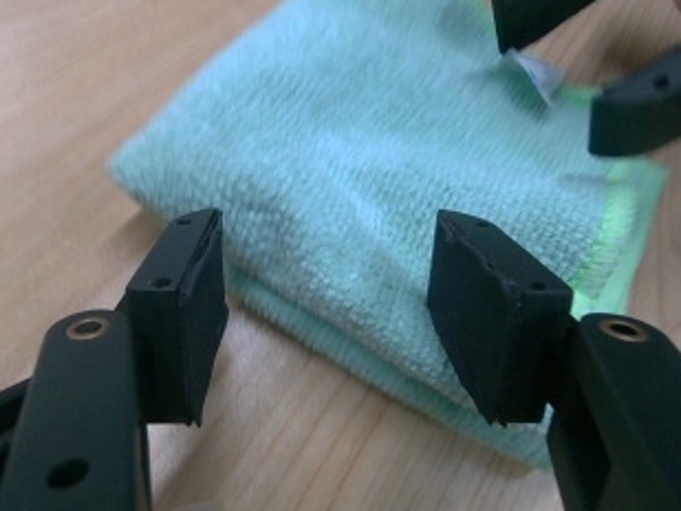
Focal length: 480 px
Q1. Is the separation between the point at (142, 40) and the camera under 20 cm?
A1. yes

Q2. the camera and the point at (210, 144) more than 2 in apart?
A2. yes

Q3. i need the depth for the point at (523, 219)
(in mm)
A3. 126 mm

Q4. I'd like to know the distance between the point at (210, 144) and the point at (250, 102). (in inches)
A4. 0.7 in

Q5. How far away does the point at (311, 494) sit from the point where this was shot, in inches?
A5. 4.1 in

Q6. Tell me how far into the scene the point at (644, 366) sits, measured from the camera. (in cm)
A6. 6.5 cm

